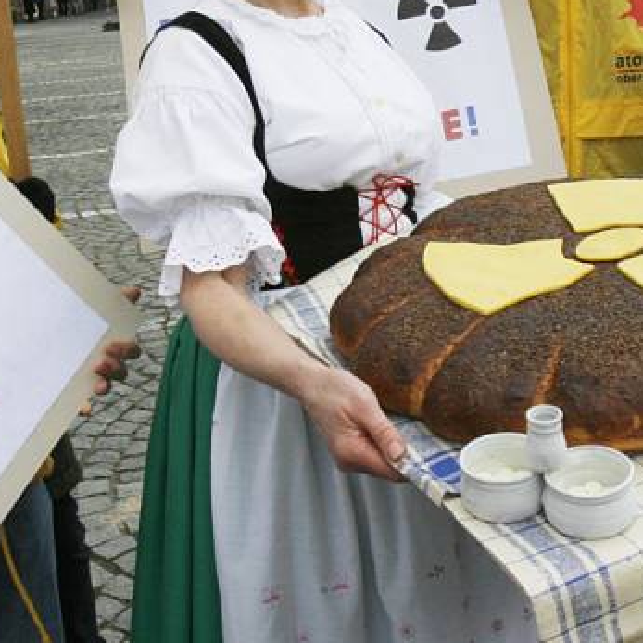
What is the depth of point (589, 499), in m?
0.853
